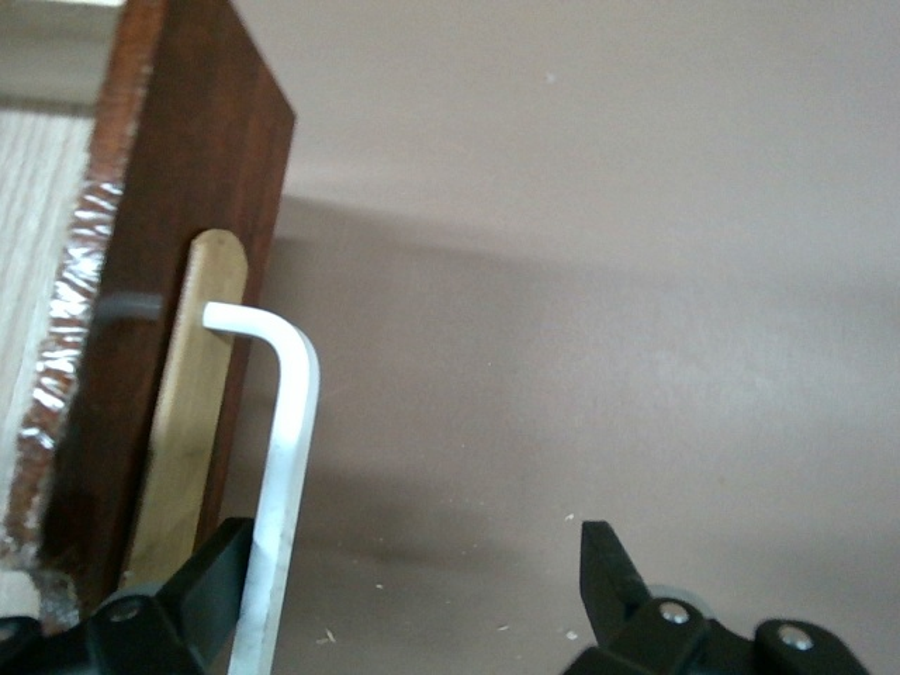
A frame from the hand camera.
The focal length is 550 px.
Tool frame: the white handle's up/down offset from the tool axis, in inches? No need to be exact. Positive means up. 2
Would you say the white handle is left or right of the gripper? left
